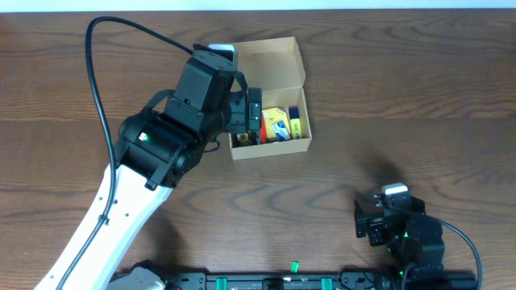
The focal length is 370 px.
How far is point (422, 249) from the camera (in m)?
0.582
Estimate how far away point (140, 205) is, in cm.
39.0
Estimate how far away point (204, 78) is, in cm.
41.1
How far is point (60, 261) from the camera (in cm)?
38.5
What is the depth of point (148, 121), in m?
0.408
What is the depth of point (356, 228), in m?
0.745
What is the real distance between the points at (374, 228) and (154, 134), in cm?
49.9
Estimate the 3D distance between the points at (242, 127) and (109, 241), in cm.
25.3
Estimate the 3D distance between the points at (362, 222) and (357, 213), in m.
0.019
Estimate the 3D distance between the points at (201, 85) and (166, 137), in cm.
7.0
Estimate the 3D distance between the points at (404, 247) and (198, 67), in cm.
46.3
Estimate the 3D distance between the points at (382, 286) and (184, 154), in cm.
50.4
